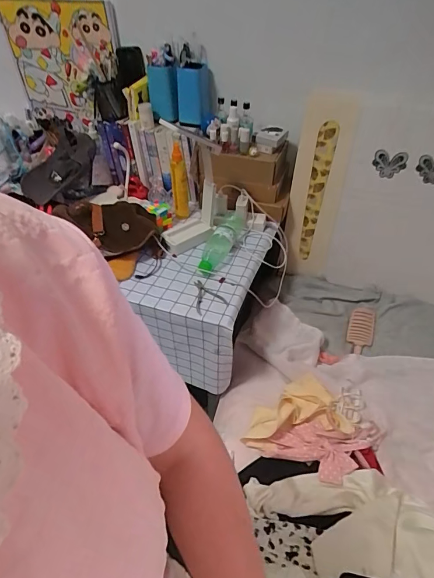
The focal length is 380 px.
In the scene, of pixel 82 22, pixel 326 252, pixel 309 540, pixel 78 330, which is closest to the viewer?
pixel 78 330

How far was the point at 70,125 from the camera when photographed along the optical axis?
4.033 ft

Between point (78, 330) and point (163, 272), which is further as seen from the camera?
point (163, 272)

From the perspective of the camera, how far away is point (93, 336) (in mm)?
226

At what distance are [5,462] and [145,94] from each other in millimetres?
1093

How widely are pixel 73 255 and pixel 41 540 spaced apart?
0.146m

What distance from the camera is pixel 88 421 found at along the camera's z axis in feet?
0.682

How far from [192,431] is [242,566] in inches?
4.80

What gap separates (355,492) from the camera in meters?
0.758

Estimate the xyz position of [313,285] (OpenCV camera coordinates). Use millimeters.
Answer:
(304, -10, 1192)

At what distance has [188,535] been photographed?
0.331m

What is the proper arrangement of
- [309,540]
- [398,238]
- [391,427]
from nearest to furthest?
[309,540]
[391,427]
[398,238]

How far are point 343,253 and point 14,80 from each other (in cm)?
120.3

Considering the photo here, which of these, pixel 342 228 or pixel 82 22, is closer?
pixel 82 22

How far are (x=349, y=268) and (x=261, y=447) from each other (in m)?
0.748

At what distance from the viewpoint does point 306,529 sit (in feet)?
2.279

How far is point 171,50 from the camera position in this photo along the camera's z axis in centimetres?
101.4

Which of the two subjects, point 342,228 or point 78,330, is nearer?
point 78,330

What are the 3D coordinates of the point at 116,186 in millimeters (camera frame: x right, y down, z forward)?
(-308, -317, 1166)

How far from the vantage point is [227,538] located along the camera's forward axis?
13.02 inches

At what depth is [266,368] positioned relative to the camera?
1016 mm

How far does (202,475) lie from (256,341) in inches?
27.73

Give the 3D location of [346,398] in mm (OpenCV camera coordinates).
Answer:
(316, 268, 926)
